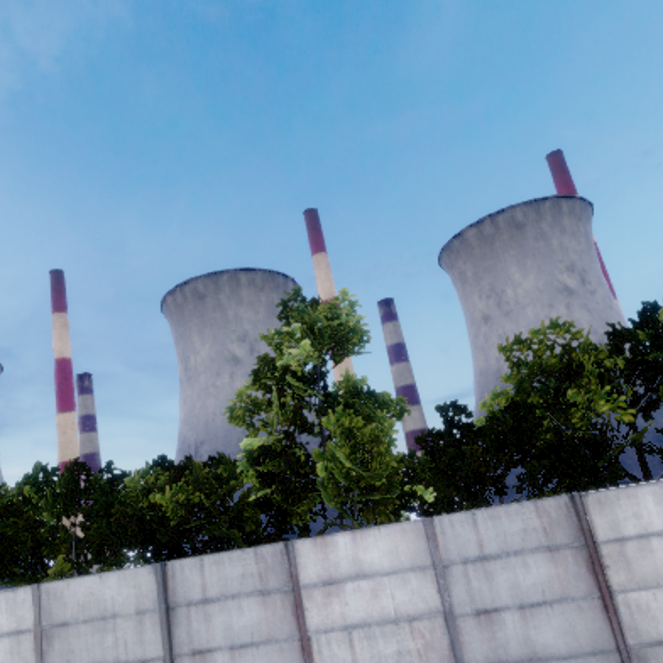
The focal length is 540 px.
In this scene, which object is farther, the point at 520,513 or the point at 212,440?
the point at 212,440

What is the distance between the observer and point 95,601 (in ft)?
35.6

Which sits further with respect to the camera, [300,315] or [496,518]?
[300,315]

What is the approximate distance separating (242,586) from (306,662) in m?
1.95

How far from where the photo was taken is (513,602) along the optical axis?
34.1 feet

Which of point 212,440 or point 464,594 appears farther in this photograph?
point 212,440

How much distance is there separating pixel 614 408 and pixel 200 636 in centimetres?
1376

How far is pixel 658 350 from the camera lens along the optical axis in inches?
705

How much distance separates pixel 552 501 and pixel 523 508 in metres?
0.57

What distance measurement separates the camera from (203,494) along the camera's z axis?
13796 mm

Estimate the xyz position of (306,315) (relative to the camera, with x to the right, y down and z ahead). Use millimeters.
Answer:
(-752, -325, 14654)

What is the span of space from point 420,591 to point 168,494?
22.4 feet

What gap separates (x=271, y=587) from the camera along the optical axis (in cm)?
1087

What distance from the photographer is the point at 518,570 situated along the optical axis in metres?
10.6

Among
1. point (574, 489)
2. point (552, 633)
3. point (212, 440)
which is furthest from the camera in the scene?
point (212, 440)

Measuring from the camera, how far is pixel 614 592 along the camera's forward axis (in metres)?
10.2

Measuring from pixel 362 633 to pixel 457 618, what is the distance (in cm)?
187

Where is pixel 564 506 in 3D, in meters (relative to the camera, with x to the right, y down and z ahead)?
(4.50, 3.53, 10.89)

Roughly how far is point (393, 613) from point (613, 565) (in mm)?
4205

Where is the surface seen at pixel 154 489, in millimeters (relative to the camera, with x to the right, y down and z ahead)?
(-4822, 4340, 13871)

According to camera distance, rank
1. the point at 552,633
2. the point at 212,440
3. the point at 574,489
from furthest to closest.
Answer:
1. the point at 212,440
2. the point at 574,489
3. the point at 552,633

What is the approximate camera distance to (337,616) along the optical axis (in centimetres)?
1056

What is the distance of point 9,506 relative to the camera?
17.1 metres
